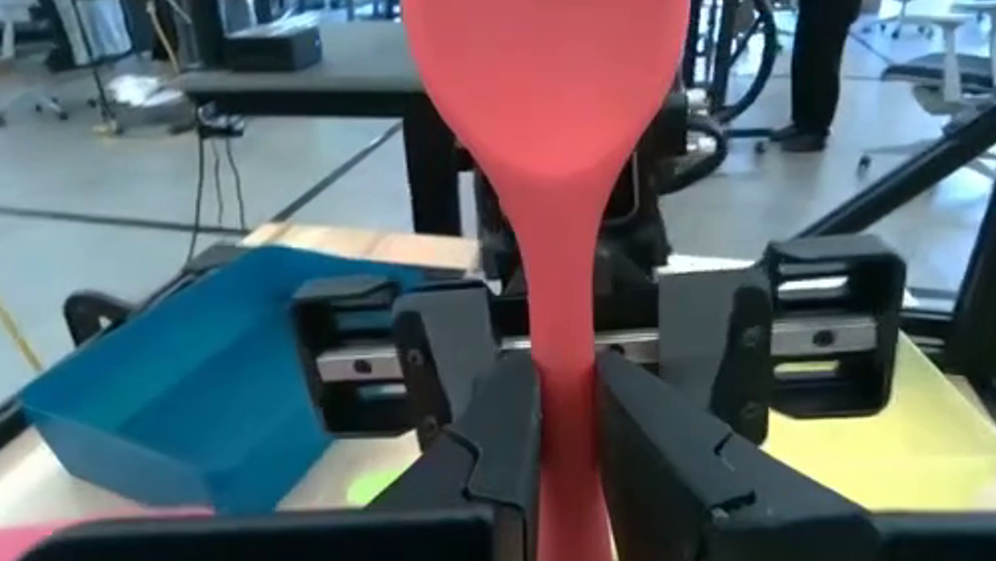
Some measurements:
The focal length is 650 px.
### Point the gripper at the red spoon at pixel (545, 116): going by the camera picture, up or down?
Up.

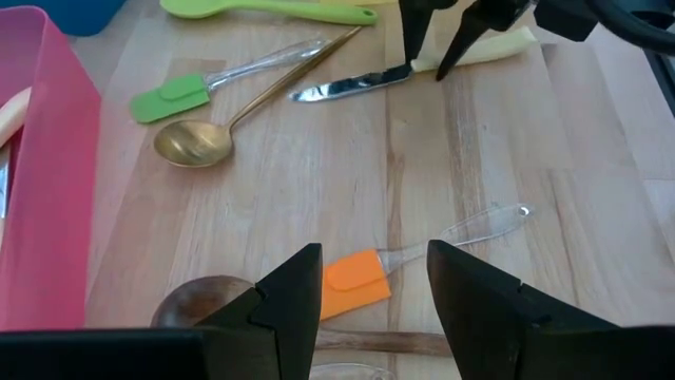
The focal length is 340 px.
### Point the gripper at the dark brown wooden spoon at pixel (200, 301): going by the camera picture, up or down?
Down.

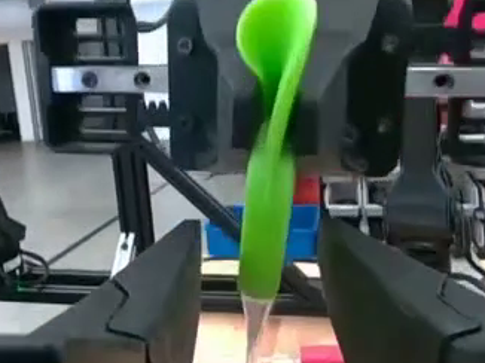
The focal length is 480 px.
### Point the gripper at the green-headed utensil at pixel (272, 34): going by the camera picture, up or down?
Up.

